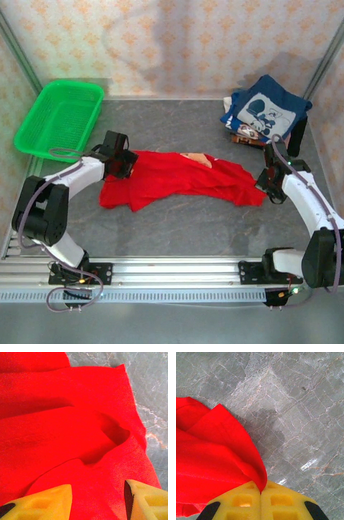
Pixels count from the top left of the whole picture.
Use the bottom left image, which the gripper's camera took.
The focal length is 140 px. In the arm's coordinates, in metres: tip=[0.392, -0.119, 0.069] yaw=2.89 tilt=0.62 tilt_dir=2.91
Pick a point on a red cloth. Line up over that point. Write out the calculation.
Red cloth: at (55, 436)
Spot straight below the gripper: (65, 453)
Offset right in the image ≈ -0.006 m
Offset up in the image ≈ 0.020 m
Image right, in the arm's axes = (cos(yaw), sin(yaw)) = (cos(2.89), sin(2.89)) = (-0.969, 0.249)
Image up, in the arm's axes = (-sin(yaw), cos(yaw)) = (-0.249, -0.969)
Move = offset right × image right + offset up × image up = -0.006 × (-0.969, 0.249) + 0.020 × (-0.249, -0.969) = (0.001, -0.021) m
Target = tip + move = (0.392, -0.119) + (0.001, -0.021) = (0.393, -0.140) m
Distance to move = √(0.001² + (-0.021)²) = 0.021 m
Already lined up (within 0.02 m)? 0.021 ≥ 0.02, so no
